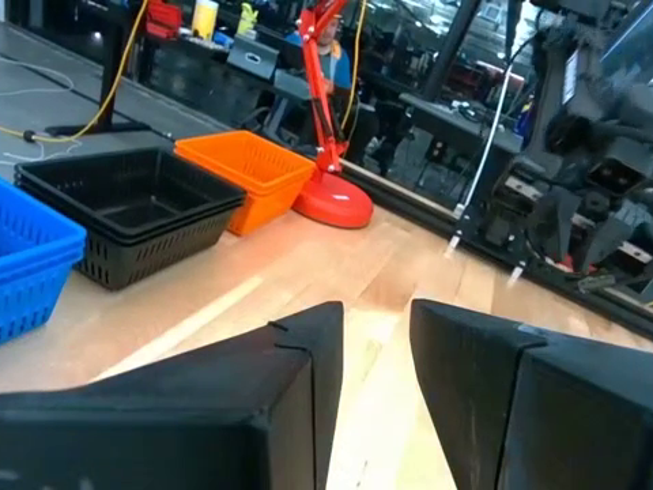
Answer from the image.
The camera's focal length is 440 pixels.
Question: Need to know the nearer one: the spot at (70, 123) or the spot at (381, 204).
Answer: That would be the spot at (381, 204).

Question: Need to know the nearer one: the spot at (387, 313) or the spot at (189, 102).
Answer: That would be the spot at (387, 313).

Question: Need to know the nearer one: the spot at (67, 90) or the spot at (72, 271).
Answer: That would be the spot at (72, 271).

